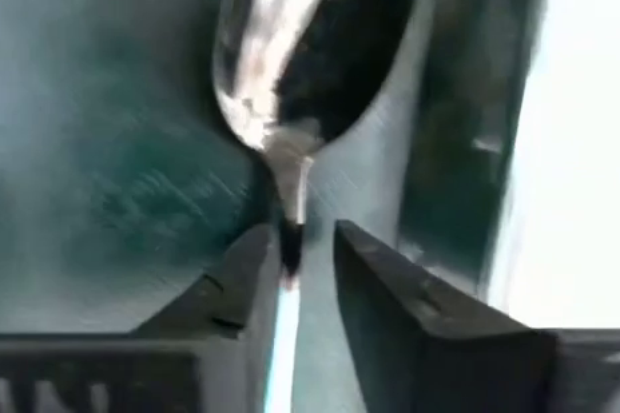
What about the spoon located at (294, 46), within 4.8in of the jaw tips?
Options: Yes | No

Yes

